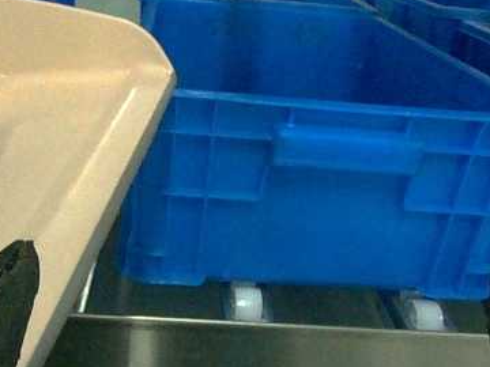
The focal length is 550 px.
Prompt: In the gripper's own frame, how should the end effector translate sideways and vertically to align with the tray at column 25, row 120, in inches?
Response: Shift 4.2 in to the left and 2.7 in down.

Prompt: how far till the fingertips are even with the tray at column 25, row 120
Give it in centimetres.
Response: 18.8 cm along the approach axis.

